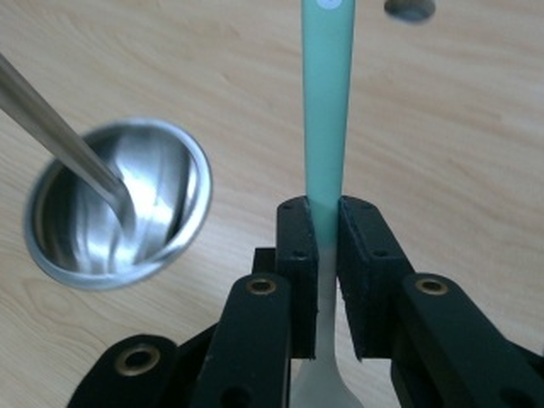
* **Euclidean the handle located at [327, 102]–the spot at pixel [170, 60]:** 32 centimeters
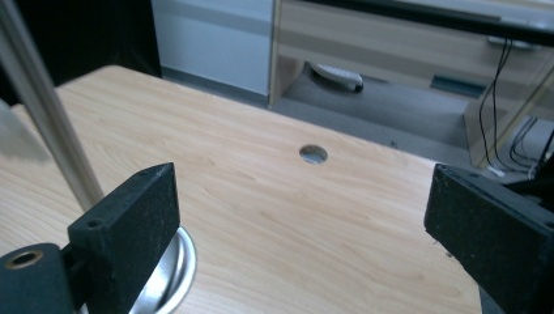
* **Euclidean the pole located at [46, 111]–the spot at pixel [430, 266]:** 41 centimeters
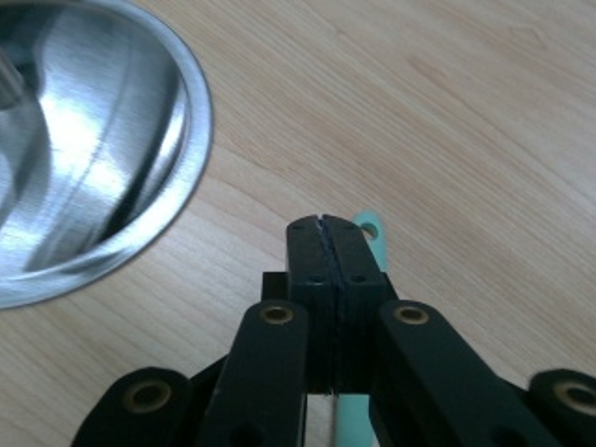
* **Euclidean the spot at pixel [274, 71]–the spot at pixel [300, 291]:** 13 centimeters
